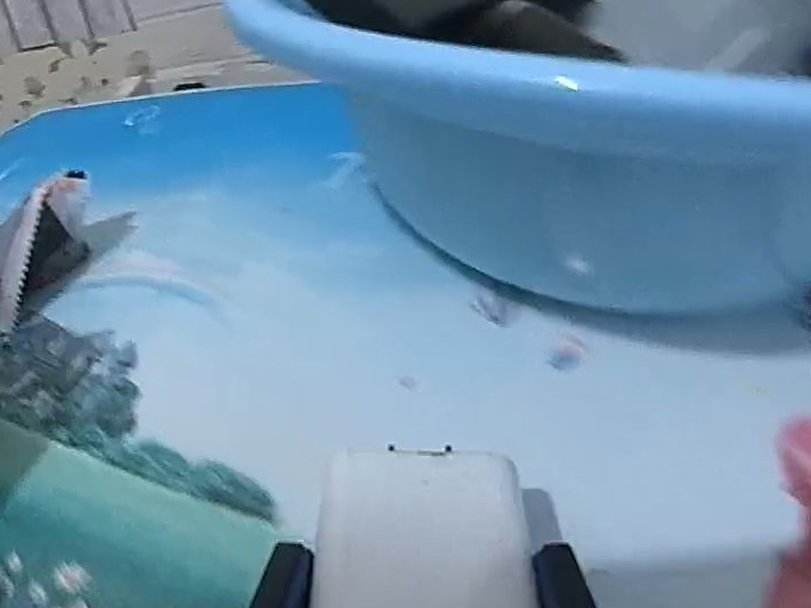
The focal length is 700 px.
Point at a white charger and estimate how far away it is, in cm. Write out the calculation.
Position in the image: (421, 574)
Opposite edges: (313, 581), (533, 581)
Span in pixels = 533 - 313 = 220 px
Actual span ≈ 3.5 cm
Depth = focal length * actual span / span in pixels = 700 * 3.5 / 220 = 11.1 cm
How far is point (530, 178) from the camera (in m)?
0.151
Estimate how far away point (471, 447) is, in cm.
17.7
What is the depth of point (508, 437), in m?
0.177
